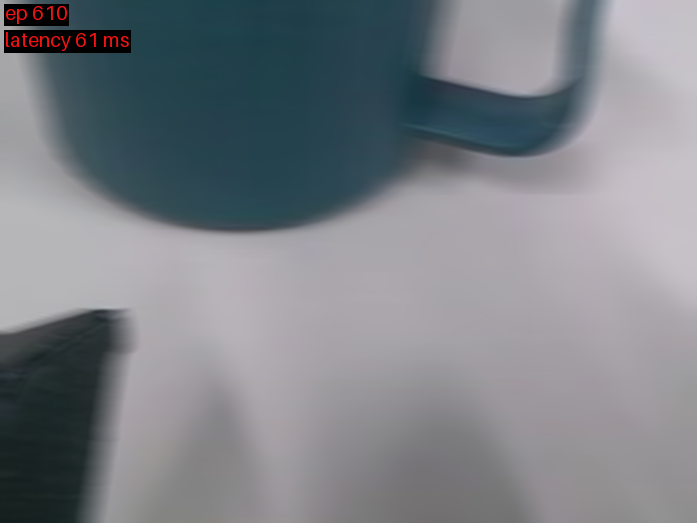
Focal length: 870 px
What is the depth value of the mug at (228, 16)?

12.2 centimetres

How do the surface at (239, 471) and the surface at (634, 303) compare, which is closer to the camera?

the surface at (239, 471)

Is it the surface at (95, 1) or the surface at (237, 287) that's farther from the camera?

the surface at (237, 287)

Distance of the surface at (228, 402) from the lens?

13.0 centimetres

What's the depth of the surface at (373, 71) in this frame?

13.9 centimetres

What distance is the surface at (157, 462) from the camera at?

12.2 centimetres

